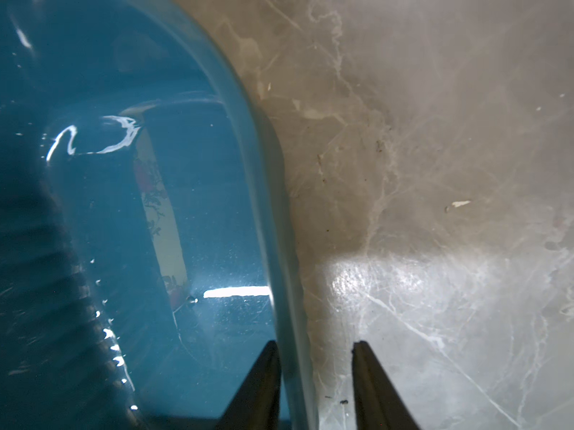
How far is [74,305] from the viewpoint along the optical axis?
0.172 meters

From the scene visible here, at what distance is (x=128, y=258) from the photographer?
161 millimetres

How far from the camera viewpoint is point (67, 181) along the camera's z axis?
0.510ft

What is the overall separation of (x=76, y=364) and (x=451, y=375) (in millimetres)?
241

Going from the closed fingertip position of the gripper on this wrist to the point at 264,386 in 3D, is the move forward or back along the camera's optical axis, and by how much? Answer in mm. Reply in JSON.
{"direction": "back", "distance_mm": 22}

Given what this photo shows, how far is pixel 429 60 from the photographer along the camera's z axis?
4.17 inches

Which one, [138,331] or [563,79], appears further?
[138,331]

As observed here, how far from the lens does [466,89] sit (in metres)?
0.105

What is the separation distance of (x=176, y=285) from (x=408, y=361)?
5.92 inches

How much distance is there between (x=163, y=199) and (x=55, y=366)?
0.125 meters

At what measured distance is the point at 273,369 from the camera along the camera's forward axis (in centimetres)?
8.1

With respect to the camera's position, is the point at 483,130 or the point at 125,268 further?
the point at 125,268

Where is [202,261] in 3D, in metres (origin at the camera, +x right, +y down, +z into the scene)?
(-0.049, 0.026, 0.150)

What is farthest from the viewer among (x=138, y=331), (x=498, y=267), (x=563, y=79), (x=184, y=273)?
(x=138, y=331)

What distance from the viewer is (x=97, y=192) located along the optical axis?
153 millimetres

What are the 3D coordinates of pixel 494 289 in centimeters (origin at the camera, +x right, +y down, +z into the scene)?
(11.4, 3.8, 12.2)

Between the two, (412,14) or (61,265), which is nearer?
(412,14)

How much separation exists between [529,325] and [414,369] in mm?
68

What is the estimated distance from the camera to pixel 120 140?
0.140 m

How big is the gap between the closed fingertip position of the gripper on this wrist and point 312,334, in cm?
6.3

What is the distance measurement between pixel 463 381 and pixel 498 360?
23mm

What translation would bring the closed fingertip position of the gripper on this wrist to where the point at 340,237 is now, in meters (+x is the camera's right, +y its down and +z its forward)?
(0.021, -0.039, 0.040)

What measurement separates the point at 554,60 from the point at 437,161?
6.0 centimetres

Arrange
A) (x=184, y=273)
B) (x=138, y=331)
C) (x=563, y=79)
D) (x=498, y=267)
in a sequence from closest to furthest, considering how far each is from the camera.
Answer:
(x=563, y=79) → (x=498, y=267) → (x=184, y=273) → (x=138, y=331)

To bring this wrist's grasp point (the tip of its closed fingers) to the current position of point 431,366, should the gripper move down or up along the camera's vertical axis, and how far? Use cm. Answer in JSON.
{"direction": "down", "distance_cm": 3.6}

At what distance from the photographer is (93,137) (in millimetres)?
143

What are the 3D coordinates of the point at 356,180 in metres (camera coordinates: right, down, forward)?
(0.038, -0.017, 0.126)
